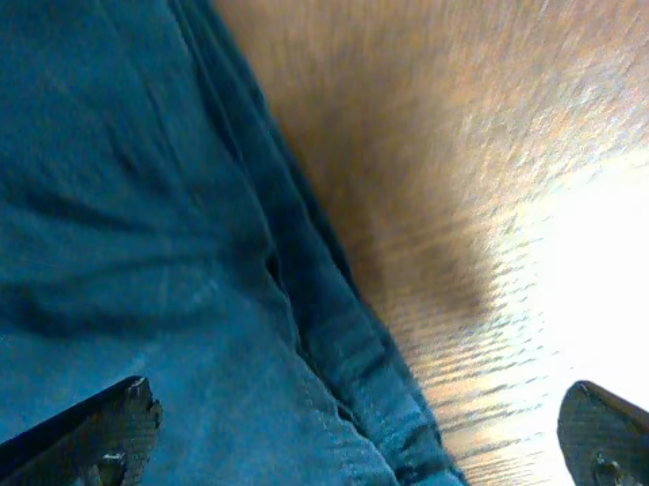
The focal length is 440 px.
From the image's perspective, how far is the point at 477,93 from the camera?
0.332ft

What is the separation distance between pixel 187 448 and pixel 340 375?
0.185ft

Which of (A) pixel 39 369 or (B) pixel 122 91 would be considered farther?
(A) pixel 39 369

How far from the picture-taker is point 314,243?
0.380 ft

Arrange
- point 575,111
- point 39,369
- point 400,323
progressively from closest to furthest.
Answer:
point 575,111 < point 400,323 < point 39,369

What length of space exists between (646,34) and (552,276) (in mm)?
60

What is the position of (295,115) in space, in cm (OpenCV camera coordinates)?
(-0.7, -3.2, 10.9)

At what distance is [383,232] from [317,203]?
19mm

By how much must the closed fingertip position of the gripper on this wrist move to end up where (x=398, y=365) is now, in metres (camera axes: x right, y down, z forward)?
(0.014, 0.000, 0.028)

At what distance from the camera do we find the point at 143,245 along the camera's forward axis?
0.124 m

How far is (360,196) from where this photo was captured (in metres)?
0.112

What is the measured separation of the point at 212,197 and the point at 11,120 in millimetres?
56

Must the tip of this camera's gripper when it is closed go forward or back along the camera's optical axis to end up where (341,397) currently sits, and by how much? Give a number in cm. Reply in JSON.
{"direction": "forward", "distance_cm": 3.2}

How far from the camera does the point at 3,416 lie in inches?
5.81

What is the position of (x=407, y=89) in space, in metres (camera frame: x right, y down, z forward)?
(0.020, -0.037, 0.104)

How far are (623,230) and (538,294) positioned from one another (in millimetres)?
26

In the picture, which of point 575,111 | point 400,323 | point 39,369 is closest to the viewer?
point 575,111

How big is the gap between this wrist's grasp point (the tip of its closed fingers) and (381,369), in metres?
0.029

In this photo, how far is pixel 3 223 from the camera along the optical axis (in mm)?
128

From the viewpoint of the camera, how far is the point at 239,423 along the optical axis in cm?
13.5

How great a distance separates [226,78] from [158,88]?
1.8cm

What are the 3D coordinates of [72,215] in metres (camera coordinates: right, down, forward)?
(-0.068, -0.008, 0.124)

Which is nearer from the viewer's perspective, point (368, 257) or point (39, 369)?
point (368, 257)

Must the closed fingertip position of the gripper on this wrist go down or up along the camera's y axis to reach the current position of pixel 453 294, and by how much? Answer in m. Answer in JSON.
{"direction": "up", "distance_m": 0.021}

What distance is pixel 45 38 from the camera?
113mm

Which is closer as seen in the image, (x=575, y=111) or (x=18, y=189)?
(x=575, y=111)

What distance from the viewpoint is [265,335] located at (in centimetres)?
12.5
